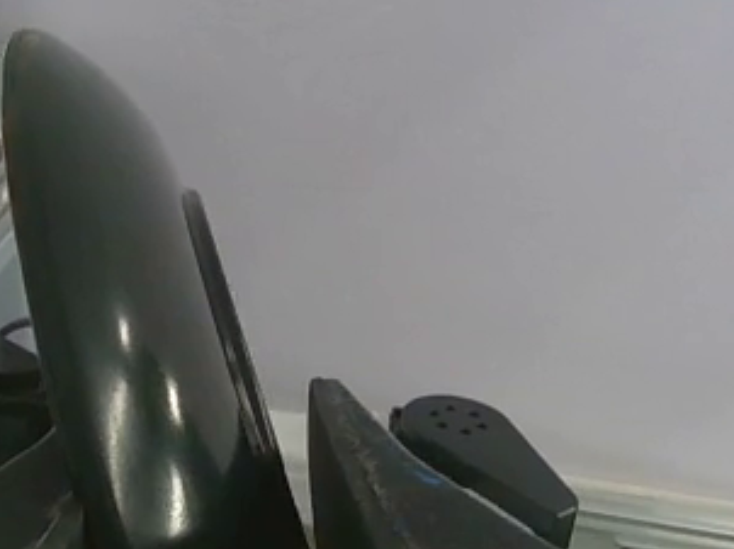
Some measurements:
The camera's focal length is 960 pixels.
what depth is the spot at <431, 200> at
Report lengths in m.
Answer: about 0.794 meters
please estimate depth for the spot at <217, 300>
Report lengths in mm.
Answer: about 114 millimeters
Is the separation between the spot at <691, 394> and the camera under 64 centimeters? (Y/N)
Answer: N
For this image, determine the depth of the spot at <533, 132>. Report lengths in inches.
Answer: about 29.7 inches
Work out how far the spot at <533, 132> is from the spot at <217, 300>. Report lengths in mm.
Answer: about 665 millimeters
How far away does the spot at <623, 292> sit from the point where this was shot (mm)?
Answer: about 822 millimeters
